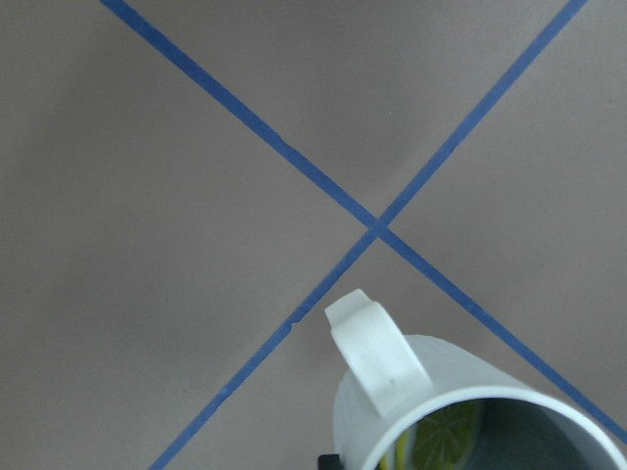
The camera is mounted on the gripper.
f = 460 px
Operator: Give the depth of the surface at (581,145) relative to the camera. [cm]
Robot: around 34.8 cm
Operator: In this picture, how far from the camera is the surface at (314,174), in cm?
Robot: around 33.1 cm
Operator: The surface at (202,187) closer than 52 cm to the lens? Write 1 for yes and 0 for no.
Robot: 1
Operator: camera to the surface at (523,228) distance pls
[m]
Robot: around 0.363 m
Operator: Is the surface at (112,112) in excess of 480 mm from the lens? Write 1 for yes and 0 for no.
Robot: 0
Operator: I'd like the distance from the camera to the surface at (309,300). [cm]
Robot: around 35.9 cm
